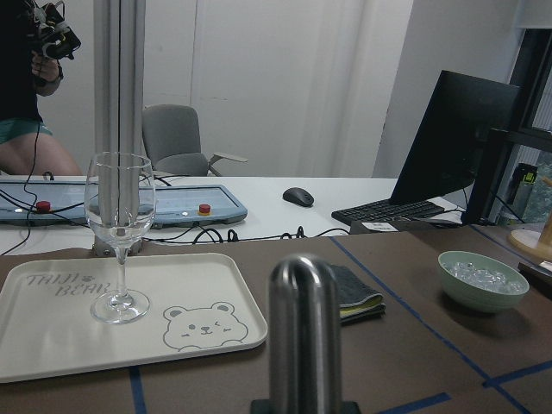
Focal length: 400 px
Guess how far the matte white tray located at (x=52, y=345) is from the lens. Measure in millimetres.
436
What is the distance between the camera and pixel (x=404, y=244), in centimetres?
83.5
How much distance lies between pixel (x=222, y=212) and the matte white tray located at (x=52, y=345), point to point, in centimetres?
64.3
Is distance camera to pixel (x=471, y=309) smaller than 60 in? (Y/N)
Y
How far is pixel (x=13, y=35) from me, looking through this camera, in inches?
44.7
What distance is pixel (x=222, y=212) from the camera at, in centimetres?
105.5
